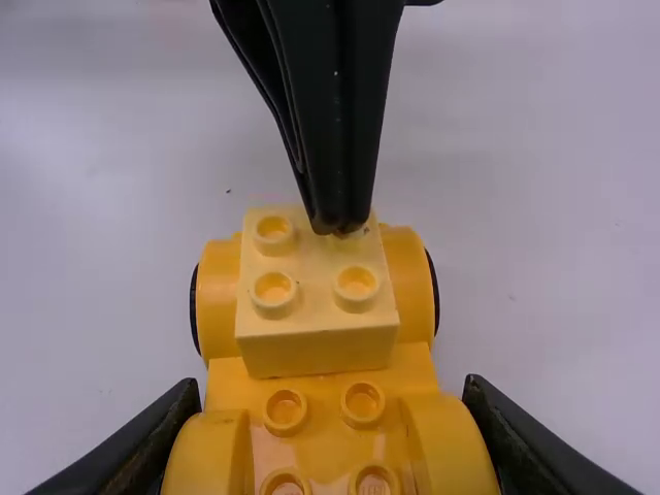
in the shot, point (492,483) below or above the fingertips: Below
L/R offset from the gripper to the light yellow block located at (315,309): Left 4 mm
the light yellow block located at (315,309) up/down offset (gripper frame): Up 27 mm
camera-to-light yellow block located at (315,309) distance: 81 mm
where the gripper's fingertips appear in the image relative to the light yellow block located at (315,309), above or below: Below
